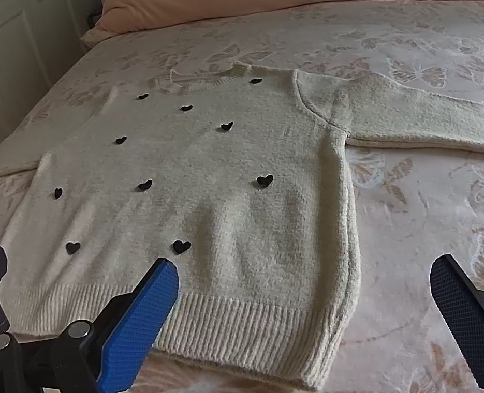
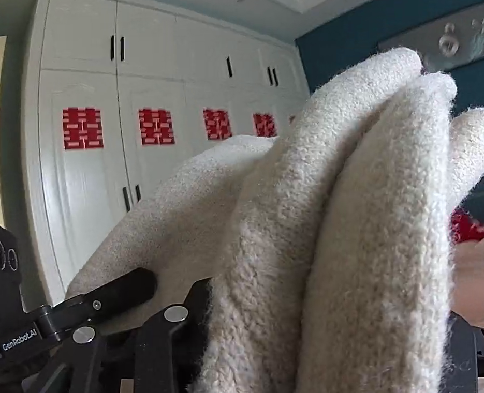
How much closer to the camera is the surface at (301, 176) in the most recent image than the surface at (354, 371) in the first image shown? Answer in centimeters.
14
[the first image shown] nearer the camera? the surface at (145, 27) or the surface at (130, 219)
surface at (130, 219)
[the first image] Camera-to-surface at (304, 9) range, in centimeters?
87
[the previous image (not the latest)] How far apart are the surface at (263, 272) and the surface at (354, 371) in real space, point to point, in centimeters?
12
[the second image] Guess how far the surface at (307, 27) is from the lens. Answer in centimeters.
233
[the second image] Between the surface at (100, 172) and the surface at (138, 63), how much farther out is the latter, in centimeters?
21
